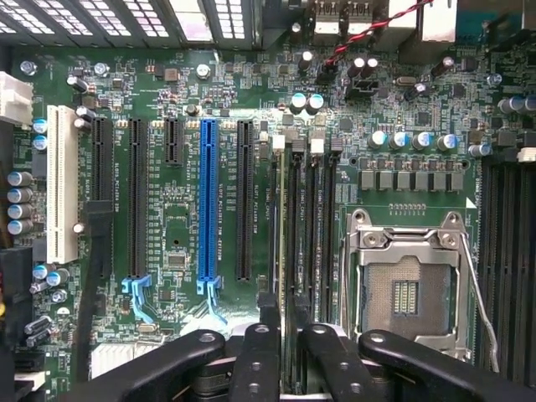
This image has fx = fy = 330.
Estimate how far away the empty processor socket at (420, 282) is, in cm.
19.9
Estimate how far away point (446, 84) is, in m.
0.193
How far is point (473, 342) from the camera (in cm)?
19.6
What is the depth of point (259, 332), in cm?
10.6
